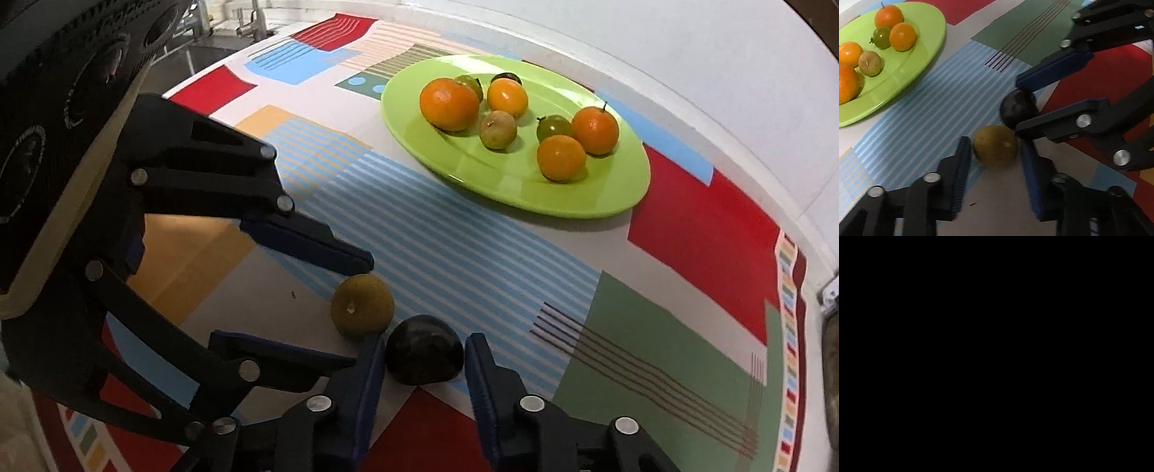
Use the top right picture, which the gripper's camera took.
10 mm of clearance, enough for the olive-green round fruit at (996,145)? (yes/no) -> No.
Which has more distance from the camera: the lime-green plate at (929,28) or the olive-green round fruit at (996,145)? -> The lime-green plate.
